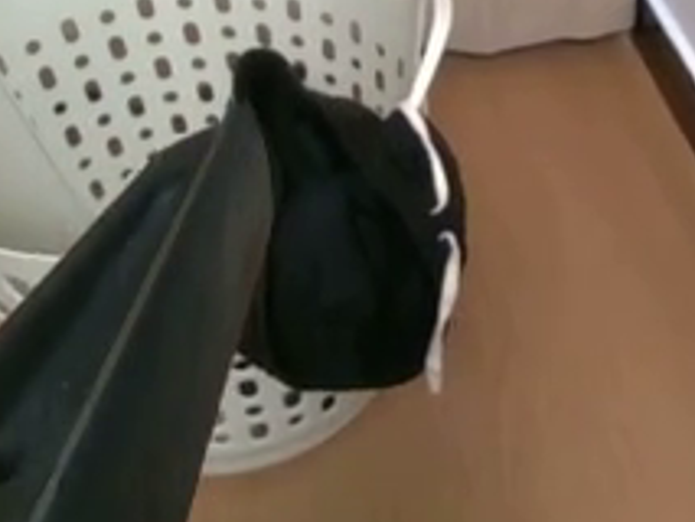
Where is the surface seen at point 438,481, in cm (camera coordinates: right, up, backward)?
(8.6, -19.8, -97.9)

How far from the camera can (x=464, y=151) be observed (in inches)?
50.07

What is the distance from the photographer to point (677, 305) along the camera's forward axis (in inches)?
42.47

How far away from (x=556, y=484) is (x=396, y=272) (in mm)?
342

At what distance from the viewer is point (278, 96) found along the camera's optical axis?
73.0 cm

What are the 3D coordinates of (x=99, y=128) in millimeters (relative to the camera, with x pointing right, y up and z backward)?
(-225, 126, -1077)

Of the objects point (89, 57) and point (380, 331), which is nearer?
point (380, 331)

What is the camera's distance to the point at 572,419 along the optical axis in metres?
1.006

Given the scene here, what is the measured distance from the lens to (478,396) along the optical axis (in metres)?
1.034

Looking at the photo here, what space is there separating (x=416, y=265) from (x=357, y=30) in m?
0.336

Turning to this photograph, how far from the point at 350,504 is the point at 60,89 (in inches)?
17.89

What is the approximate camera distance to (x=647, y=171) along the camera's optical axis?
47.97 inches

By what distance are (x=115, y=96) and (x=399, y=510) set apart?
46.9 centimetres

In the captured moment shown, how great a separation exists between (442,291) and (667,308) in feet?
1.460

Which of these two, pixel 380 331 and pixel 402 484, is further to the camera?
pixel 402 484

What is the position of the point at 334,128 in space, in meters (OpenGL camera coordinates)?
(-0.005, 0.088, -0.727)

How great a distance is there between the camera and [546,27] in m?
1.340

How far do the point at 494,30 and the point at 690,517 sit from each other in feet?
2.223

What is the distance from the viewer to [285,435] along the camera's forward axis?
3.126ft

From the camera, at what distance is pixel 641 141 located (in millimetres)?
1251
